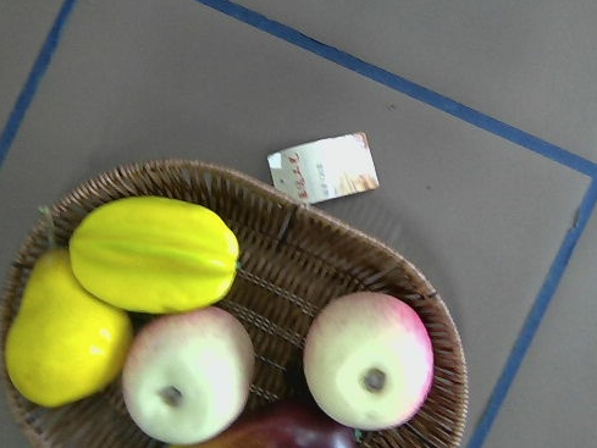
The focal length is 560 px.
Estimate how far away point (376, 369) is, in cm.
32.5
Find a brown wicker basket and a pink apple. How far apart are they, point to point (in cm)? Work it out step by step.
Brown wicker basket: at (303, 258), depth ≈ 39.6 cm
Pink apple: at (368, 347), depth ≈ 32.6 cm
Offset in the image plane ≈ 5.7 cm
Depth offset = 39.6 - 32.6 = 7.0 cm
Total distance = √(offset in the image plane² + depth offset²) = √(5.7² + 7.0²) = 9.0 cm
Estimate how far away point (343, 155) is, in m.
0.402
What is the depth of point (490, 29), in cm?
40.6
